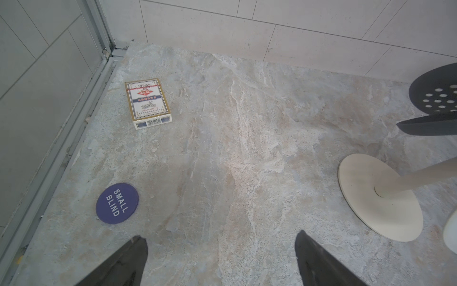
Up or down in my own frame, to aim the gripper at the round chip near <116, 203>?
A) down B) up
A
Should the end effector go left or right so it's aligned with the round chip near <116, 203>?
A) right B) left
B
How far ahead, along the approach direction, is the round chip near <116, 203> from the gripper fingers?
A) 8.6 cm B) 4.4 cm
A
